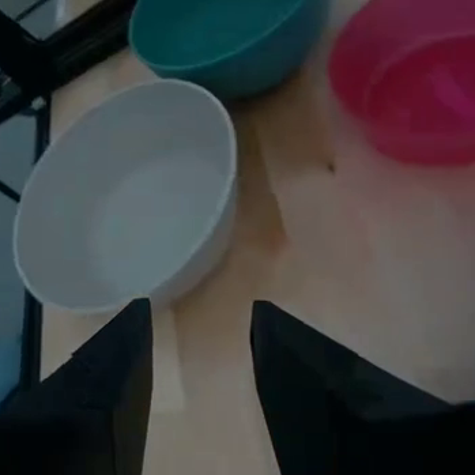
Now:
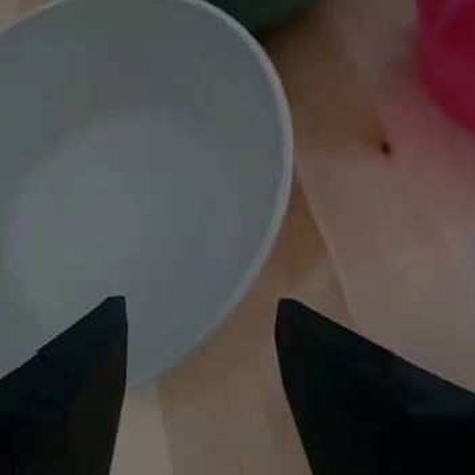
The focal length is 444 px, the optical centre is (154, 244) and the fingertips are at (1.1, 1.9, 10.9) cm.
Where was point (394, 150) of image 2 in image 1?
[336, 170]
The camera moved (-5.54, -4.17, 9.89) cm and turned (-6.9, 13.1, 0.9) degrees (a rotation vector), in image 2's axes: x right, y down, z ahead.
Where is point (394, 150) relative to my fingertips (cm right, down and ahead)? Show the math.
In image 1: (336, 170)
Lens distortion: small
With the camera's turn undone = (336, 170) rotated by (6.9, -13.1, -0.9) degrees = (227, 118)
Disparity in x = 227 - 394 = -167 px
Pixels from centre = 227 - 154 = 73 px
Depth = (focal length · move right - pixels from centre · move ahead) / disparity = (444 · (-5.54) - 73 · 9.89) / (-167) = (-2459.76 - 721.97) / (-167) = -3181.73 / (-167) = 19.1 cm
Right of the camera ≈ 10.5 cm
Down from the camera ≈ -4.1 cm
From the fingertips = (right, down, depth) - fingertips = (10.5, -4.1, 19.1) - (1.1, 1.9, 10.9) = (9.4, -6.0, 8.2) cm
Between the fingers? no
